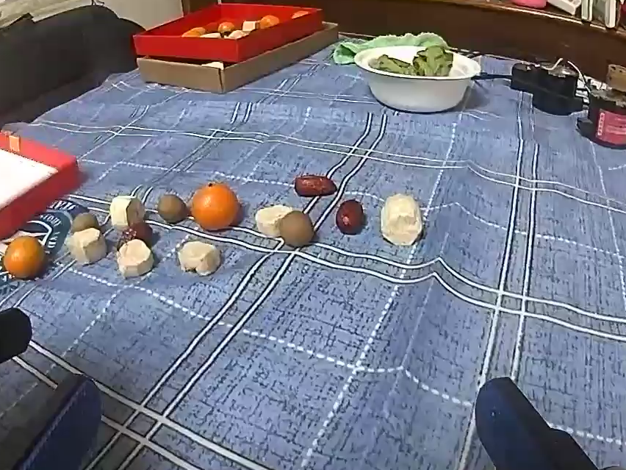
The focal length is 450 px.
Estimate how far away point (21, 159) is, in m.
0.475
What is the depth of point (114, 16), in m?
1.330
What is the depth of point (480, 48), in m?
0.793
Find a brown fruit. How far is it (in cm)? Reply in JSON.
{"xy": [348, 218], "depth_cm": 31.0}
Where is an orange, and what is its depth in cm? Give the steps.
Pixel: (213, 205)
Edges: (198, 190), (232, 224)
Span in pixels = √((232 − 198)² + (224 − 190)²) = 48 px
Physical span ≈ 3.6 cm
Depth = focal length × physical span / span in pixels = 450 × 3.6 / 48 = 33.8 cm
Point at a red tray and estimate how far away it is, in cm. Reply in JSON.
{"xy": [160, 42], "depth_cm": 64.5}
